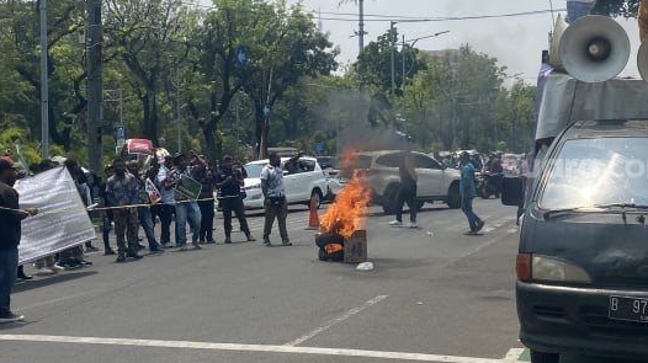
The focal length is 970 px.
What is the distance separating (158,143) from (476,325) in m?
41.9

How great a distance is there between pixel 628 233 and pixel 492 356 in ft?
7.06

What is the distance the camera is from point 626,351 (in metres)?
6.34

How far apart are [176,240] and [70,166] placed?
8.08 feet

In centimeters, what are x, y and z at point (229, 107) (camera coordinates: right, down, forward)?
(-670, -525, 6897)

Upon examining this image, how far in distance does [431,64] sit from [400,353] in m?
63.6

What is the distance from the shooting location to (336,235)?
15.1 metres

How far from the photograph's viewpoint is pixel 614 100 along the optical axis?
8.85 m

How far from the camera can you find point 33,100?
40527 millimetres

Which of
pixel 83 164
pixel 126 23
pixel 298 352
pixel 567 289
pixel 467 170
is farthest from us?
pixel 126 23

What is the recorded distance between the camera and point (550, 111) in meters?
9.36

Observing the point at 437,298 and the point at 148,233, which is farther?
the point at 148,233

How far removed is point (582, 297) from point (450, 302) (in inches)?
189

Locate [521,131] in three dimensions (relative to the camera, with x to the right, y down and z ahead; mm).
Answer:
(14913, -3815, 73802)

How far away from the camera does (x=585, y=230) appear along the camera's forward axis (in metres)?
6.56

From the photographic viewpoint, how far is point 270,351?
27.5 ft

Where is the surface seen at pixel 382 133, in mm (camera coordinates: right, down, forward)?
(1165, -958, 19416)

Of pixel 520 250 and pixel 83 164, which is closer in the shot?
pixel 520 250

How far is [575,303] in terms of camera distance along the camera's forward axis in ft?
21.1

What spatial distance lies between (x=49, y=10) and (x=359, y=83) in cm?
3143

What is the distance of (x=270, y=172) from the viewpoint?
18.2 metres

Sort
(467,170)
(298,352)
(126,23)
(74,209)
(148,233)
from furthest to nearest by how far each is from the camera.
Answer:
(126,23) > (467,170) > (148,233) > (74,209) > (298,352)
